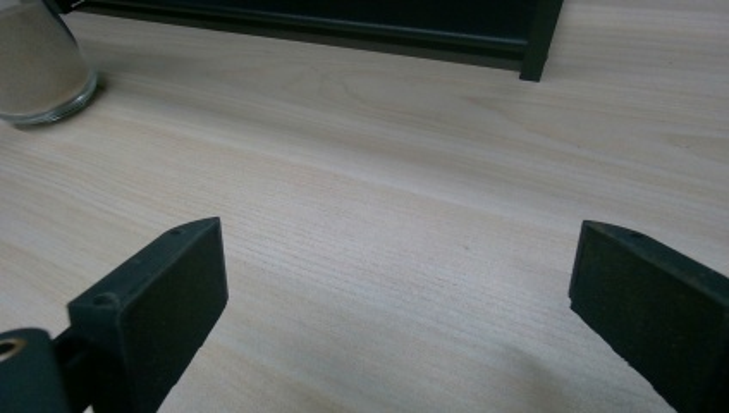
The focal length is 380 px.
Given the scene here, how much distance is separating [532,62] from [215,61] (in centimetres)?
26.1

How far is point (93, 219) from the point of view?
0.715 ft

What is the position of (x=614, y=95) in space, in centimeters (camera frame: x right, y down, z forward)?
(16.9, -7.4, 24.9)

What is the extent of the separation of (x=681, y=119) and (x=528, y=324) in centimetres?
17.8

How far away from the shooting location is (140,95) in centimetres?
30.5

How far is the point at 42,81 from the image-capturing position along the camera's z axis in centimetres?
26.7

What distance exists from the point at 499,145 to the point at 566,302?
103mm

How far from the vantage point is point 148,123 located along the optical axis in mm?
277

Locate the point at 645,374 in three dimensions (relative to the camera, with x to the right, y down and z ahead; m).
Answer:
(0.059, 0.035, 0.077)

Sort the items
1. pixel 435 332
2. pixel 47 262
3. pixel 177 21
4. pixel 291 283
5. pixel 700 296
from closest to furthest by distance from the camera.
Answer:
pixel 700 296
pixel 435 332
pixel 291 283
pixel 47 262
pixel 177 21

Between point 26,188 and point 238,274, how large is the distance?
0.173 m

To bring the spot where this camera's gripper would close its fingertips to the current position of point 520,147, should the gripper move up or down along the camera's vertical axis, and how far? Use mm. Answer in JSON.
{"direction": "up", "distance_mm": 42}

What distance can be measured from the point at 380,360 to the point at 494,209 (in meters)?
0.098

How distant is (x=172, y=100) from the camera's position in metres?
0.295

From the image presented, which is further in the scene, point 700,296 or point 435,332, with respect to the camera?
point 435,332

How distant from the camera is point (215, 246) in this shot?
86 mm

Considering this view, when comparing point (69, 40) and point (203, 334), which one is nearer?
point (203, 334)

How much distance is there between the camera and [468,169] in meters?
0.217

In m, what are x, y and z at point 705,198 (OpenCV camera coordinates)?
(0.174, -0.004, 0.189)

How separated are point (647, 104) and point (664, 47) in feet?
0.266

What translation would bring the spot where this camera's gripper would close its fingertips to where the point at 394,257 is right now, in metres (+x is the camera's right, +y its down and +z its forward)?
(0.006, 0.018, 0.071)

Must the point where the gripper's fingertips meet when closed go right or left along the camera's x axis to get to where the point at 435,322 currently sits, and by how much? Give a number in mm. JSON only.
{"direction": "right", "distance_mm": 22}

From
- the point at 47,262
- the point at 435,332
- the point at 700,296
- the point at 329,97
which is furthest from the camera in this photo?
the point at 329,97

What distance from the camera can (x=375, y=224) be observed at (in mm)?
197

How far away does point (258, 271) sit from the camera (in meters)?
0.185

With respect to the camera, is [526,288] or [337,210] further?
[337,210]

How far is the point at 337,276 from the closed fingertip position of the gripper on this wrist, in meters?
0.075
